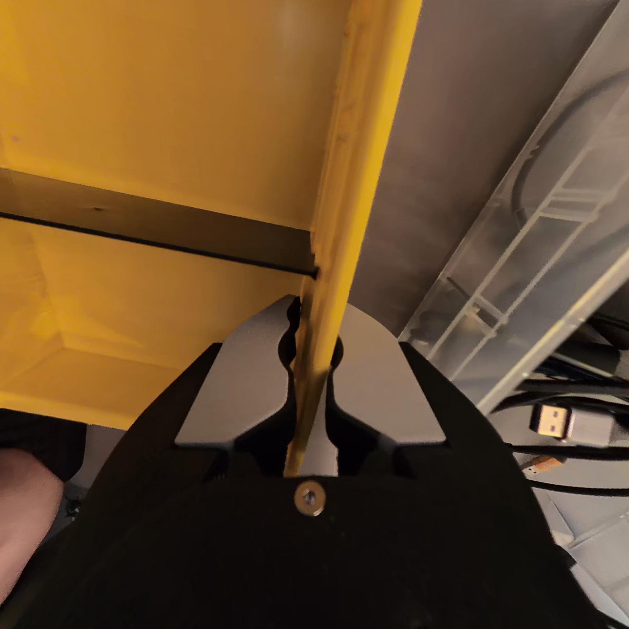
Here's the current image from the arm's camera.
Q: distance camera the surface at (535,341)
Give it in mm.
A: About 80 millimetres
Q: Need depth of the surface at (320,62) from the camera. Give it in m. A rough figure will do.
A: About 0.12 metres
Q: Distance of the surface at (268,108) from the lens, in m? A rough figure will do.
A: About 0.13 metres
